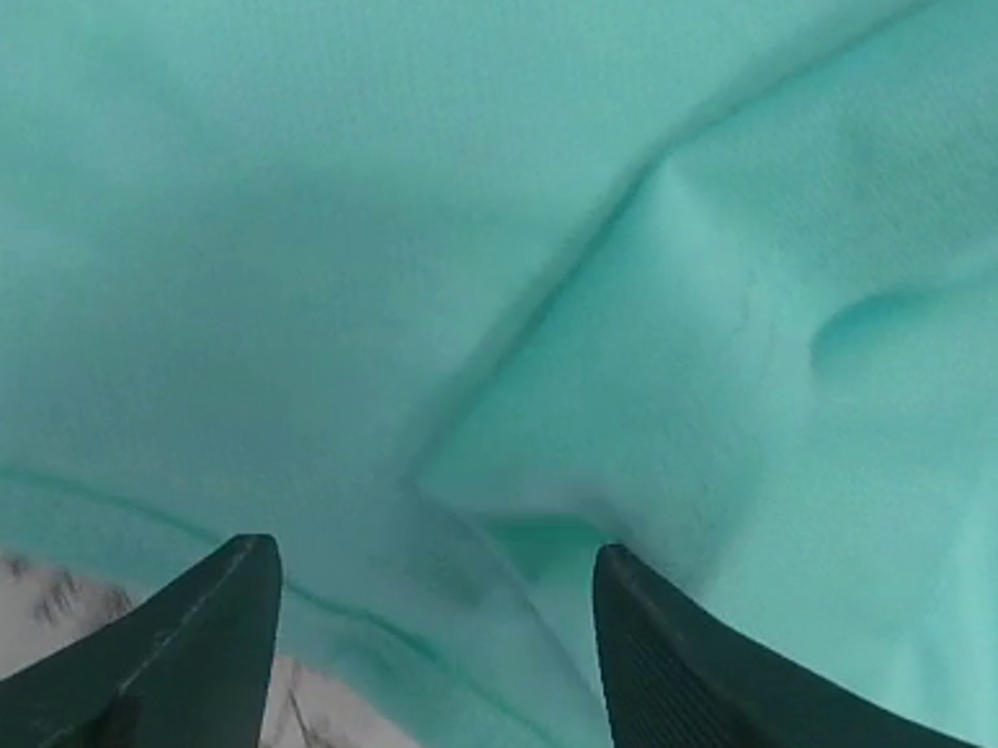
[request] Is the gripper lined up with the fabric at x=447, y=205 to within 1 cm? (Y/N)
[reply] N
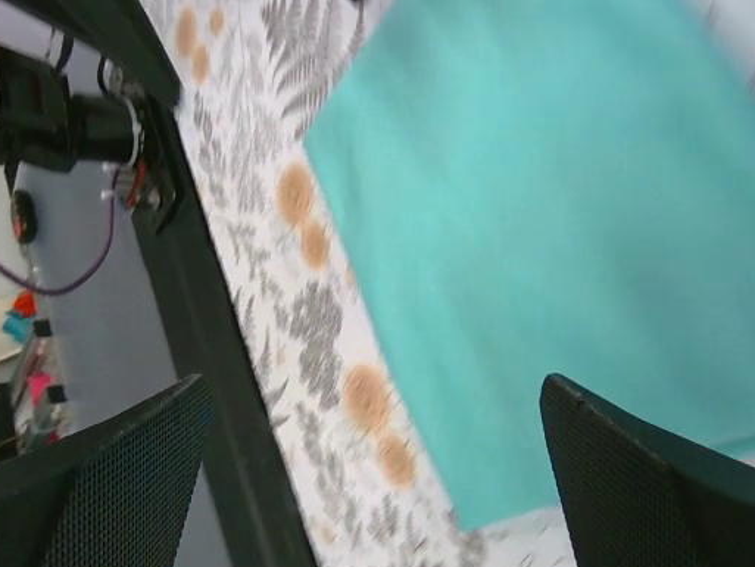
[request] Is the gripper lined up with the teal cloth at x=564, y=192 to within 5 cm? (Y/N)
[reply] N
